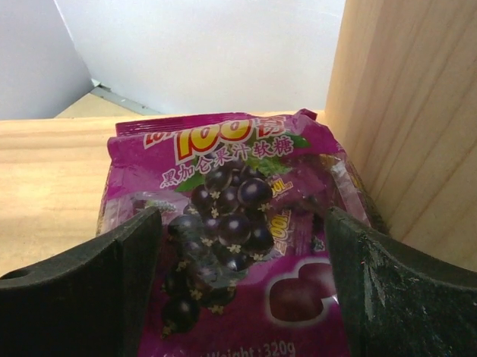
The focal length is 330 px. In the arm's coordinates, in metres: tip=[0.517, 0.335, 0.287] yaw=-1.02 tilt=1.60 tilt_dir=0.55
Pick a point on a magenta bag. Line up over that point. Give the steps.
Magenta bag: at (241, 175)
Spot straight below the gripper: (243, 214)
Offset right in the image ≈ 0.000 m
Offset up in the image ≈ 0.017 m
Image right, in the arm's axes = (cos(yaw), sin(yaw)) = (cos(-1.02), sin(-1.02)) = (0.523, -0.852)
Image up, in the arm's axes = (-sin(yaw), cos(yaw)) = (0.852, 0.523)
Move = offset right × image right + offset up × image up = 0.000 × (0.523, -0.852) + 0.017 × (0.852, 0.523) = (0.014, 0.009) m
Goal = tip + move = (0.517, 0.335) + (0.014, 0.009) = (0.531, 0.344) m
Length of the move = √(0.014² + 0.009²) = 0.017 m
Lined up to begin with (within 0.02 m)? 0.017 < 0.02, so yes
